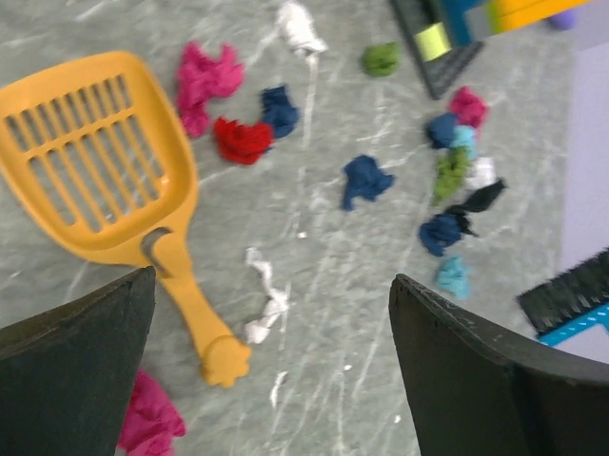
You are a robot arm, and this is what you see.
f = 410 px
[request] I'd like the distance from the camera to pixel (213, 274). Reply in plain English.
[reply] Maybe 315 mm.
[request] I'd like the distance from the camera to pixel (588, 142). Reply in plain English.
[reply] Maybe 763 mm.
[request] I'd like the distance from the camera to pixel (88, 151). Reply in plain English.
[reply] Maybe 257 mm.
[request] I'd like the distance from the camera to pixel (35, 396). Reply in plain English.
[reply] Maybe 77 mm.
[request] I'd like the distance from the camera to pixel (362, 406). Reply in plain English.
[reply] Maybe 418 mm.
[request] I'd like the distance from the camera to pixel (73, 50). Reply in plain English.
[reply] Maybe 253 mm.
